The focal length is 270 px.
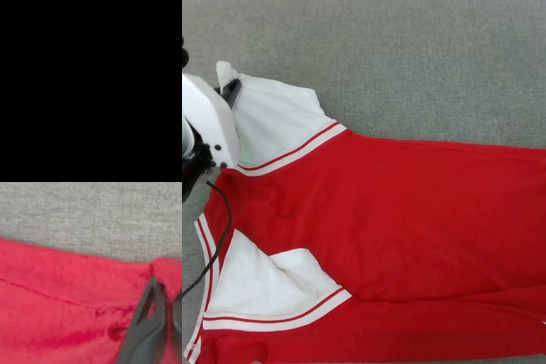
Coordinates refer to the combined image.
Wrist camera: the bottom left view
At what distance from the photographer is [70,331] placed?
0.369 ft

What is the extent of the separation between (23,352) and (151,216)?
0.078 metres

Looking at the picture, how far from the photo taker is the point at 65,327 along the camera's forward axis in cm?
11.4

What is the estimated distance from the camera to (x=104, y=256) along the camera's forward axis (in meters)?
0.109

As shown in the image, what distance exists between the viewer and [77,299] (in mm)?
111

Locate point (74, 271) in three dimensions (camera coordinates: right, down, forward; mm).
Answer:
(-6, -1, 112)

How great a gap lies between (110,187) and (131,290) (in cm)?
4.1

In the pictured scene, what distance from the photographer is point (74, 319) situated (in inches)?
4.38

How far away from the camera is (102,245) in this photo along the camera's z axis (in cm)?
10.9

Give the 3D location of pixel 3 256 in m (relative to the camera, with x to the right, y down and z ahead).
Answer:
(-0.036, -0.007, 0.127)

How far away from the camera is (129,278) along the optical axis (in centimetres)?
10.1

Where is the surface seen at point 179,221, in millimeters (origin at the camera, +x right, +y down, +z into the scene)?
(32, -19, 95)

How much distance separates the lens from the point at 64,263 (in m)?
0.114

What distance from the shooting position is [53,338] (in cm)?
11.7

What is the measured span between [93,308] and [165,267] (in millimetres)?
32
